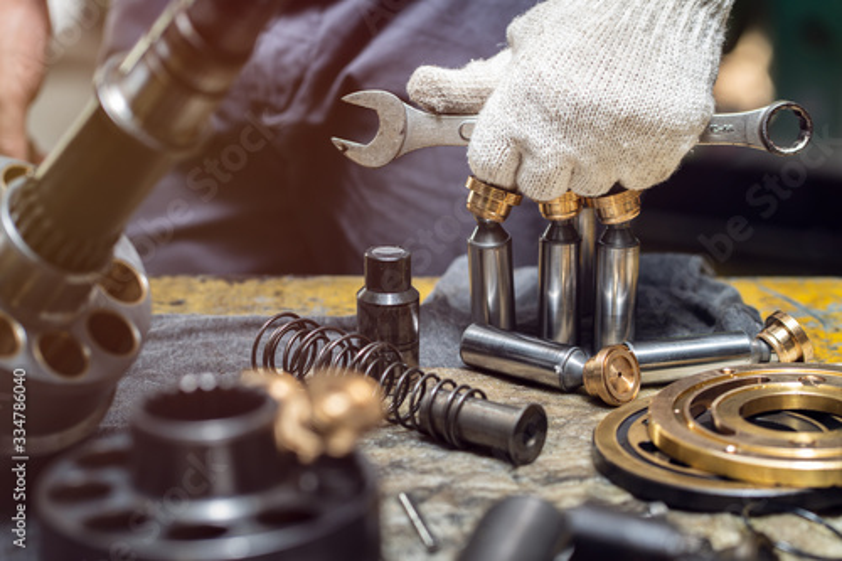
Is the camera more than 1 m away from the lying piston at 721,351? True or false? false
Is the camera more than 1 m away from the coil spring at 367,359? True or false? false
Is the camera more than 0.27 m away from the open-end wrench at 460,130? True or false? true
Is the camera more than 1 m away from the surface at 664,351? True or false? false
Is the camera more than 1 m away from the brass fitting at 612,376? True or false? false
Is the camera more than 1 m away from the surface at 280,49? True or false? false
